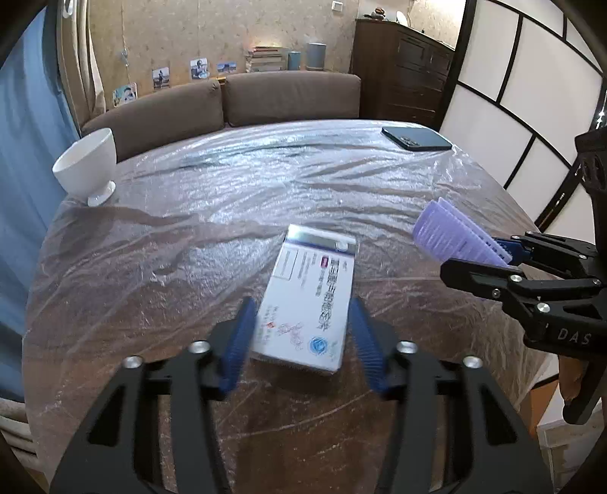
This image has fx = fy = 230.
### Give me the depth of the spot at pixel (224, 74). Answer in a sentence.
The spot at pixel (224, 74) appears at a camera distance of 1092 millimeters.

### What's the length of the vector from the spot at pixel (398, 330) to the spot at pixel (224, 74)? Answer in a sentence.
The Euclidean distance from the spot at pixel (398, 330) to the spot at pixel (224, 74) measures 1565 millimeters.

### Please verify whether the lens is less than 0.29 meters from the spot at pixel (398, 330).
yes

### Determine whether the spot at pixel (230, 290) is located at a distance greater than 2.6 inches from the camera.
yes

